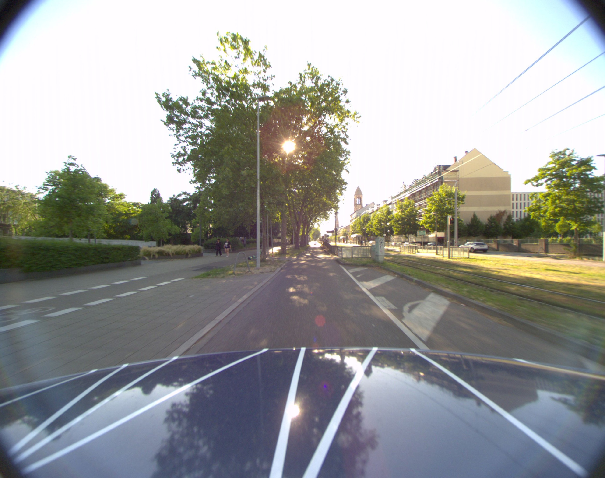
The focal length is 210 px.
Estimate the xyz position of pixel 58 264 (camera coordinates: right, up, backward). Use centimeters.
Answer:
(-923, -85, -799)

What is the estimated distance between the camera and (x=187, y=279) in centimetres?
863

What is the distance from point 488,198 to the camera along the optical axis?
148 feet

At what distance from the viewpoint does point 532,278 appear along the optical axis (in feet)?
29.1

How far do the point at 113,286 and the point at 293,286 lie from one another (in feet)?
19.8

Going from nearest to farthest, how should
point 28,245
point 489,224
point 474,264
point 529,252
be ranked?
point 28,245, point 474,264, point 529,252, point 489,224

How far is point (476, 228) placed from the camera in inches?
1683

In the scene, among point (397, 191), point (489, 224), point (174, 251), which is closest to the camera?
point (174, 251)

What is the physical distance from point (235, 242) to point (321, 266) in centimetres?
1620

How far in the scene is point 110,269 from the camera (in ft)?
33.5

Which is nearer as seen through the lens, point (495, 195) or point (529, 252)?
point (529, 252)

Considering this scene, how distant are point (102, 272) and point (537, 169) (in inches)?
1407

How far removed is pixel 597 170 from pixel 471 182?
1204 inches

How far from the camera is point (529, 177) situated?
2053 centimetres

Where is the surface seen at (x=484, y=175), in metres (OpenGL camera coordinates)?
(38.47, 13.93, -45.28)

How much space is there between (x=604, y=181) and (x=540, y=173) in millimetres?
3743

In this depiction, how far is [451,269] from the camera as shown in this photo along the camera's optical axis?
1162cm

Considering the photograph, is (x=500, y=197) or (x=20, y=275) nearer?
(x=20, y=275)

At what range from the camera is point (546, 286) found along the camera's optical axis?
7451mm

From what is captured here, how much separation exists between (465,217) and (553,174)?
29.2 metres

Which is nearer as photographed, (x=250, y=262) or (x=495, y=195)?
(x=250, y=262)

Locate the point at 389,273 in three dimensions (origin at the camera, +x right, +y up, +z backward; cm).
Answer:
(367, -136, -906)

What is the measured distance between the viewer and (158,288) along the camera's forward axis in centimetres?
710
